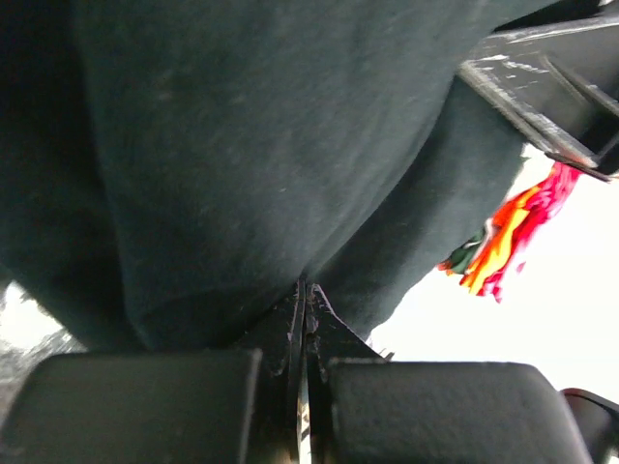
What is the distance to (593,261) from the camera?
25.68 inches

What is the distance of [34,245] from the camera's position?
7.8cm

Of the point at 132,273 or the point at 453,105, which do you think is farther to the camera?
the point at 453,105

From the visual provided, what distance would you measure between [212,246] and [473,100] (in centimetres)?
14.0

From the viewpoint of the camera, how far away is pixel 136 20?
6.8 cm

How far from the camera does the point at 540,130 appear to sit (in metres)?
0.173

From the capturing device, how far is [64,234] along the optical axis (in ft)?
0.271

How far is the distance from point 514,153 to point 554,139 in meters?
0.026

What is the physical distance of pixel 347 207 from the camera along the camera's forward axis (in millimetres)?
124

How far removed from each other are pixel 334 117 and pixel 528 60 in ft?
0.356

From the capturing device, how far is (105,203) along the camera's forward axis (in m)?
0.087

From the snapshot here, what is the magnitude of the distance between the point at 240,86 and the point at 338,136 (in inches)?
1.32

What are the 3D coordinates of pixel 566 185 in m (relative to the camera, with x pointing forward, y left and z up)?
(0.537, -0.368, 0.073)

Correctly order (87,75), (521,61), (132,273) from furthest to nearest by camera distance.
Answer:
(521,61)
(132,273)
(87,75)

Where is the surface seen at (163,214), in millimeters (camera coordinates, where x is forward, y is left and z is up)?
(90, 35, 5)

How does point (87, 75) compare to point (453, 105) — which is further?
point (453, 105)

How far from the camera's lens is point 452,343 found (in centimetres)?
87.0

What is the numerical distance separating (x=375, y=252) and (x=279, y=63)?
0.098 metres

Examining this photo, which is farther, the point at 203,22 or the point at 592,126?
the point at 592,126

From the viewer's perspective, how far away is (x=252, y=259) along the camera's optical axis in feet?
0.352

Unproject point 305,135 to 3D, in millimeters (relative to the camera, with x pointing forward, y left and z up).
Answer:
(99, 2, 26)

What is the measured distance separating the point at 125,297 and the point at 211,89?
0.188 feet

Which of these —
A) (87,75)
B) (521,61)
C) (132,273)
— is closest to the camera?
(87,75)
